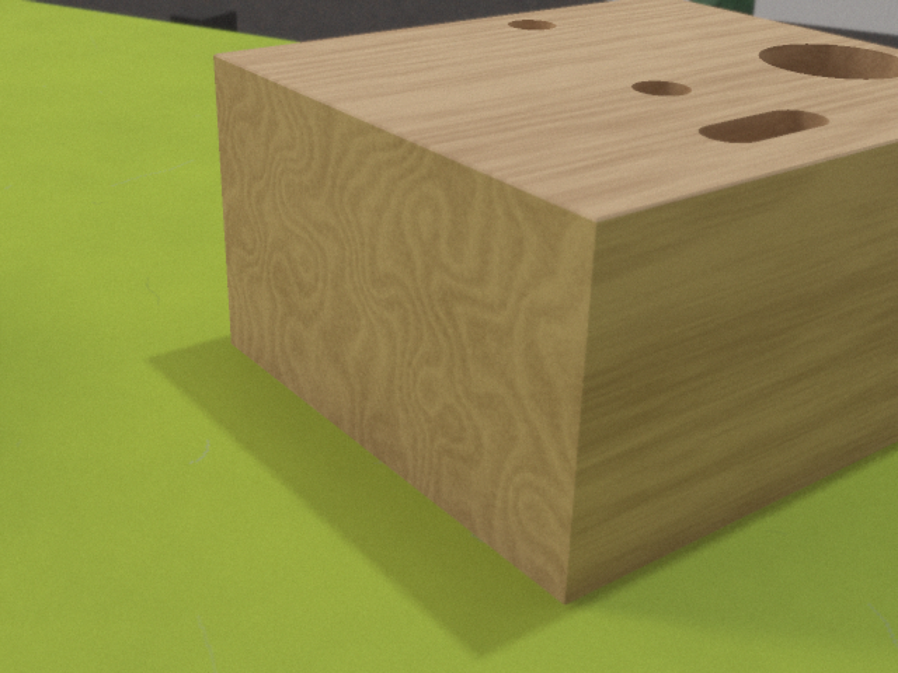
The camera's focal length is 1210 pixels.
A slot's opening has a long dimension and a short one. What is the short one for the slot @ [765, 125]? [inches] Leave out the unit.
0.5

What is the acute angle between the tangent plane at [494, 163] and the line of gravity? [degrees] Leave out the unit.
90

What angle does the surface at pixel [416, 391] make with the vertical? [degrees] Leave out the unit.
0

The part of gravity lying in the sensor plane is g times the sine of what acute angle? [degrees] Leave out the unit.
64

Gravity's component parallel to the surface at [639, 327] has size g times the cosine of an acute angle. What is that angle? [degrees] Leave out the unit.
0

